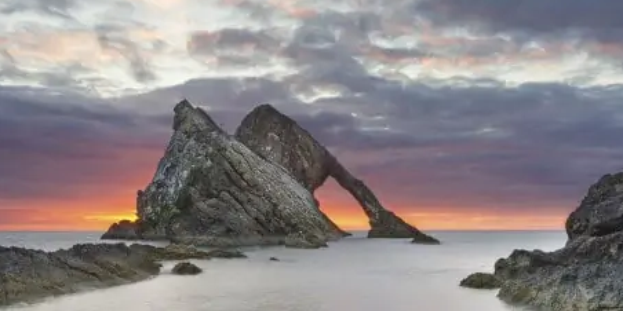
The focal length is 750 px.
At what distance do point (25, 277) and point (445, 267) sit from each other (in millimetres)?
40214

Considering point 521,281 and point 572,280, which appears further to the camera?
point 521,281

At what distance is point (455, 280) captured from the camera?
51.7 metres

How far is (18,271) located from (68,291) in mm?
2541

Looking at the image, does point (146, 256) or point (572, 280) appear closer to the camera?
point (572, 280)

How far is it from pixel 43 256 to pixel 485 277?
25.7 meters

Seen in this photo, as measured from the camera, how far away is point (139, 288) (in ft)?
144

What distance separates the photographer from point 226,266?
65.9 metres

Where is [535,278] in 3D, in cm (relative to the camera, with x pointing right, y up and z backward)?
(1029, -567, -3340)

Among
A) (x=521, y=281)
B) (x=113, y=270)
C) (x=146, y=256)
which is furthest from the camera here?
(x=146, y=256)

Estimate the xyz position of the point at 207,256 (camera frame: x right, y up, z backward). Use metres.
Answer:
(-10.59, -10.43, -77.88)

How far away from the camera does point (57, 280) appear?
3986cm

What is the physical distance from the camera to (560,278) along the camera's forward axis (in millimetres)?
29943

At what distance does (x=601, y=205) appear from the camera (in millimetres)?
36016

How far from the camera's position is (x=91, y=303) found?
35.5 m

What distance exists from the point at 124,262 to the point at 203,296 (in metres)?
14.6

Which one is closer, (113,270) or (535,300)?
(535,300)

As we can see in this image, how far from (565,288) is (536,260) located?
8883mm

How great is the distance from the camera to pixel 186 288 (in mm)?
44788

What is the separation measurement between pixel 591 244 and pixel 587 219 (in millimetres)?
11572

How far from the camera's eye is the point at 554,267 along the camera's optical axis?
109 feet

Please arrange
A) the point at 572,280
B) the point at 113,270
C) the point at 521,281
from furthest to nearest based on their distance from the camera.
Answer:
the point at 113,270 > the point at 521,281 > the point at 572,280

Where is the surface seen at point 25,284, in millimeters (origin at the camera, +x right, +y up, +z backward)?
(-13588, -6184, -37063)
